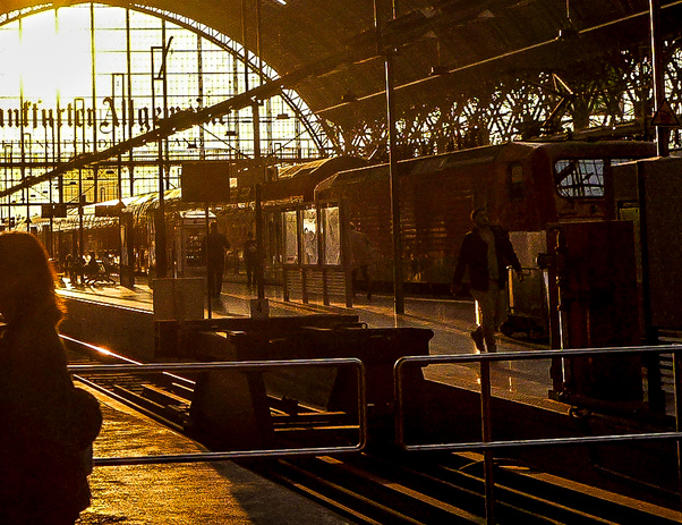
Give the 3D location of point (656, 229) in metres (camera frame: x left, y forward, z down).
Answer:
(-2.64, 12.04, -0.28)

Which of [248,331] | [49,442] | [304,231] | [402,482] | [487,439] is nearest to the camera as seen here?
[49,442]

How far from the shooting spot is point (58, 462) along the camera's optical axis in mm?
4360

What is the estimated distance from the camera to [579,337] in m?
13.4

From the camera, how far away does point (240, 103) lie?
81.4ft

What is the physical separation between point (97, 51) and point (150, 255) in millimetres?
21925

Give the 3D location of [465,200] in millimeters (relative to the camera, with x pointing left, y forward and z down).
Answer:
(-2489, 28769, -1256)

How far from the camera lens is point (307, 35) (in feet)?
210

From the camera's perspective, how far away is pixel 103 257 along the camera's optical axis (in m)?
53.2

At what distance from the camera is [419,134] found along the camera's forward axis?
56.9m

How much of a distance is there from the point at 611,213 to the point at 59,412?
17.9 meters

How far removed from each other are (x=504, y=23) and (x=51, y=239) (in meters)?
24.4

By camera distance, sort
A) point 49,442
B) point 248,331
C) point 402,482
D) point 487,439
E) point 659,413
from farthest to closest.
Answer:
point 248,331, point 402,482, point 659,413, point 487,439, point 49,442

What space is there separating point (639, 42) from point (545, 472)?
25.7 meters

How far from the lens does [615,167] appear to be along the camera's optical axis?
14.3 metres

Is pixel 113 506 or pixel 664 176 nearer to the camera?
pixel 113 506

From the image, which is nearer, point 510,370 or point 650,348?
point 650,348

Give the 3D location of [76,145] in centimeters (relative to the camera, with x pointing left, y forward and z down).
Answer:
(1086, 5837, -478)

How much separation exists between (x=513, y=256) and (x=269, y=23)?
5112cm

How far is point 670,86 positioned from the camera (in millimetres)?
41004

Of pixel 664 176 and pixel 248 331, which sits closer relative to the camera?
pixel 664 176

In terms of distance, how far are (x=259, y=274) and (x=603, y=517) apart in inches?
481

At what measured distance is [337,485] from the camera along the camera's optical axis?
1324 centimetres
